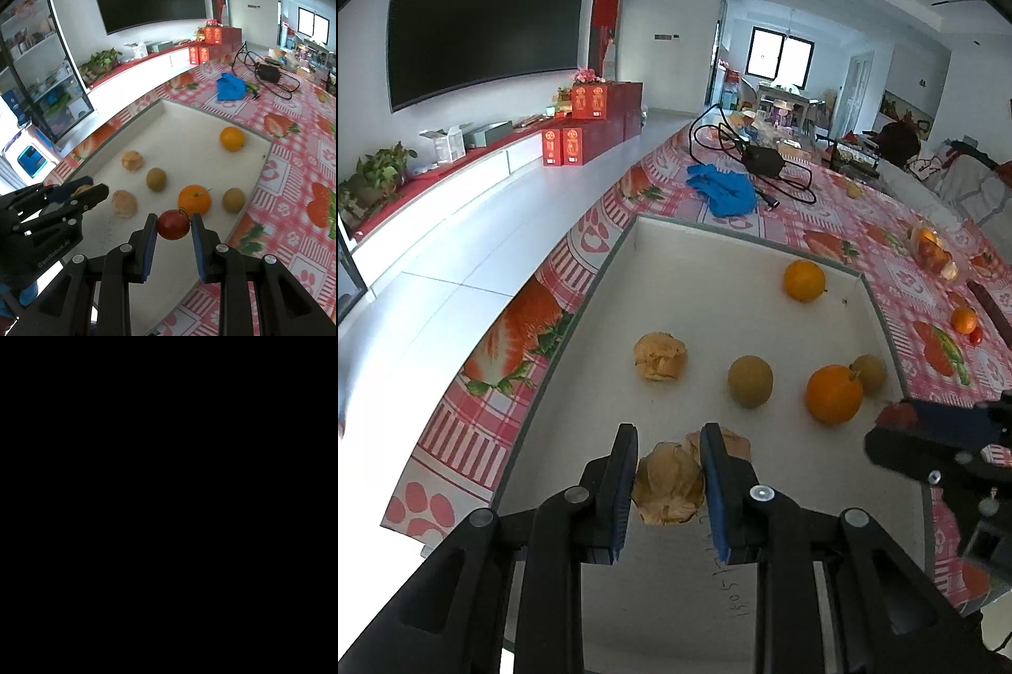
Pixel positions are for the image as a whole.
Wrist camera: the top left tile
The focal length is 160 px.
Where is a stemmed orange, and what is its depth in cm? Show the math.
Pixel: (194, 200)
Opposite edges: (177, 203), (210, 197)
Size in the image = √((210 - 177)² + (203 - 197)²) = 34 px
Physical size ≈ 3.5 cm
Distance = focal length · physical size / size in the image = 160 · 3.5 / 34 = 16.5 cm
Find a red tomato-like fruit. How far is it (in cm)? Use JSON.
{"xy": [173, 224], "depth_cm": 10.6}
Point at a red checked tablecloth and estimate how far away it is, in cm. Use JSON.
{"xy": [299, 165], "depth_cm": 19.6}
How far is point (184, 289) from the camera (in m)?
0.13
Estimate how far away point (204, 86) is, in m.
0.35
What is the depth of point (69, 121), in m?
1.19
